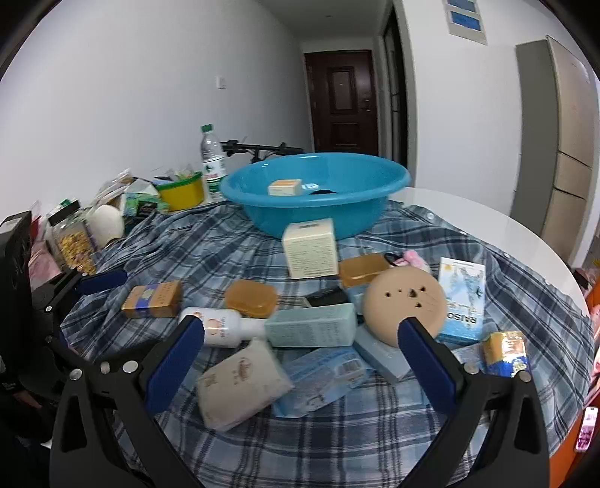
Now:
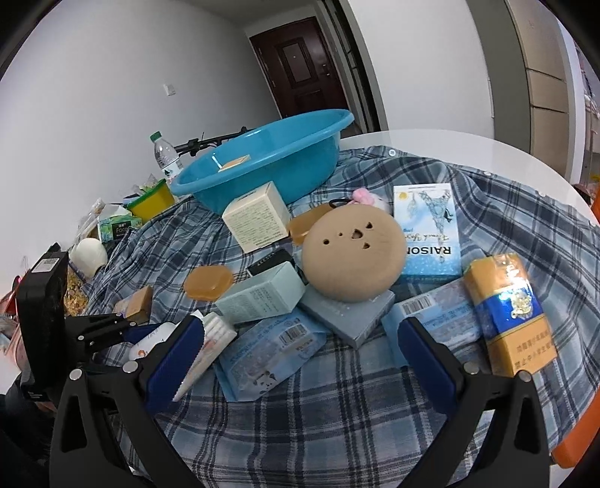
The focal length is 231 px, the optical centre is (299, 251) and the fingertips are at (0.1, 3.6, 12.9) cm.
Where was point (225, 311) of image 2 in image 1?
[276, 333]
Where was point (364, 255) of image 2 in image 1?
[416, 312]
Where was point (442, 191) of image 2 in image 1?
[478, 271]
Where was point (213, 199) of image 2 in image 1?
[263, 215]
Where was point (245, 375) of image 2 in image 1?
[302, 396]
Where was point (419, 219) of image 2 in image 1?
[457, 290]
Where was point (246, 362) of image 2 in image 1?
[305, 385]
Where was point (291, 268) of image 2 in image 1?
[353, 309]
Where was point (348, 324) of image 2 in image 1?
[393, 365]
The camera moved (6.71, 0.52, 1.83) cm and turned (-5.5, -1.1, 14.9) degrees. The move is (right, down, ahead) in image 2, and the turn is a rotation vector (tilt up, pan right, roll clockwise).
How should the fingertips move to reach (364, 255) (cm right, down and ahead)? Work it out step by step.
Same point in image 1: (416, 312)
Lens distortion: too large to triangulate
Depth by eye ≈ 15.7 cm
Right of the camera = (x - centre x) × depth / focal length = (364 - 299) × 15.7 / 231 = 4.4 cm
Down from the camera = (y - centre y) × depth / focal length = (255 - 251) × 15.7 / 231 = 0.3 cm
Offset = (right, down, depth) - fingertips = (4.4, 0.3, 15.7) - (0.1, 3.6, 12.9) = (4.3, -3.3, 2.8) cm
Would the fingertips close on that exact spot? no
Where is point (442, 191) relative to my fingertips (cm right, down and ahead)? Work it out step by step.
Same point in image 1: (478, 271)
Lens distortion: too large to triangulate
Depth by eye ≈ 16.9 cm
Right of the camera ≈ 12.5 cm
Down from the camera ≈ -5.2 cm
Offset = (right, down, depth) - fingertips = (12.5, -5.2, 16.9) - (0.1, 3.6, 12.9) = (12.4, -8.8, 4.0) cm
Would the fingertips close on that exact spot? no
